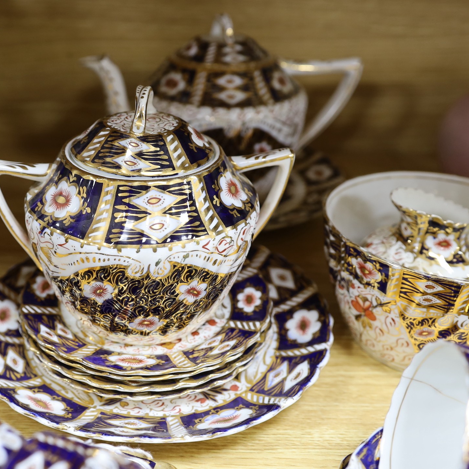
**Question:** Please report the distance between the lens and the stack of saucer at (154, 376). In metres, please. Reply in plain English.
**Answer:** The range from the camera to the stack of saucer at (154, 376) is 0.450 m.

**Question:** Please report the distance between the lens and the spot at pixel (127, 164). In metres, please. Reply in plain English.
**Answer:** The range from the camera to the spot at pixel (127, 164) is 0.431 m.

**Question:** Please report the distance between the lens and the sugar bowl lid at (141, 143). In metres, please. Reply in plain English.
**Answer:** The range from the camera to the sugar bowl lid at (141, 143) is 0.438 m.

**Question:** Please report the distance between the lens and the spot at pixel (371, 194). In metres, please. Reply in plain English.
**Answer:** The range from the camera to the spot at pixel (371, 194) is 0.565 m.

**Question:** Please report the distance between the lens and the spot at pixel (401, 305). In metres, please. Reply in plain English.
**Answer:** The range from the camera to the spot at pixel (401, 305) is 0.461 m.

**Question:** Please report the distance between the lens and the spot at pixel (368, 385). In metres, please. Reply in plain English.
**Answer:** The range from the camera to the spot at pixel (368, 385) is 0.488 m.

